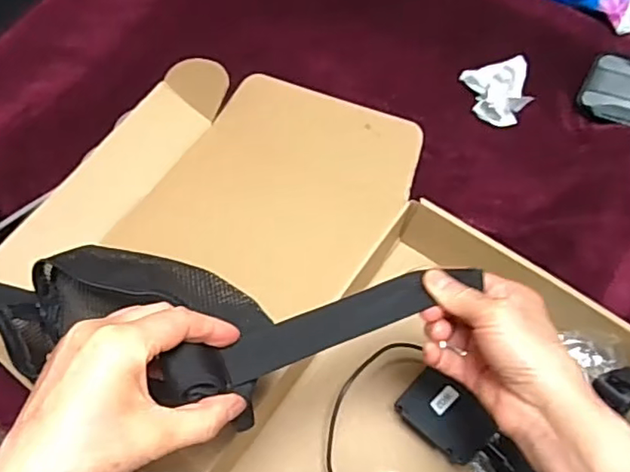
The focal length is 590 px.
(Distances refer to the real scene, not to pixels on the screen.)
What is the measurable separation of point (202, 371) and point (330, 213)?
312mm

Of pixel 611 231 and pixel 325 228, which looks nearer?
pixel 325 228

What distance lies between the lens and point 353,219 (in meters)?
0.600

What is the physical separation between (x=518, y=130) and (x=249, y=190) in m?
0.349

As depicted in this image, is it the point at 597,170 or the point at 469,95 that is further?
the point at 469,95

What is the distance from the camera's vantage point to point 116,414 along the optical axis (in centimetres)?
28.0

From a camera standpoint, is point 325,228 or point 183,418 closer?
point 183,418

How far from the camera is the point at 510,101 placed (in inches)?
29.83

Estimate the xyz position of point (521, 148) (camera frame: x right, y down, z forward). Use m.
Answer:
(0.246, -0.103, 0.762)

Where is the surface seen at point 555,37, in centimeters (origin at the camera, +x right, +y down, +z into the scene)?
(29.5, -24.5, 79.9)

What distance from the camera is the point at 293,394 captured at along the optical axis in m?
0.573

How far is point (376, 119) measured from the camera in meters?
0.624

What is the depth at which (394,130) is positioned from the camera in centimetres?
61.1

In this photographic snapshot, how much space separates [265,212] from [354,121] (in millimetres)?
131

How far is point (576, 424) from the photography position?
0.339 metres

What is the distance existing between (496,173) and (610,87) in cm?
16.3

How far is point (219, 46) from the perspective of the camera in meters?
0.785

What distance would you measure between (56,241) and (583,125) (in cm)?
63.9

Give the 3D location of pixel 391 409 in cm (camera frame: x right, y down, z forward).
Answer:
(7.1, 16.5, 56.6)

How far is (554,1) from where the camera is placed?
81.3 cm

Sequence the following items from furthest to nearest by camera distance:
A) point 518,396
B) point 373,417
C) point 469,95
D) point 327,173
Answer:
point 469,95
point 327,173
point 373,417
point 518,396

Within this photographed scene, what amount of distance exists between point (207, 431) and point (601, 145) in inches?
24.50

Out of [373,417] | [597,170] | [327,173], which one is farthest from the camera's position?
[597,170]
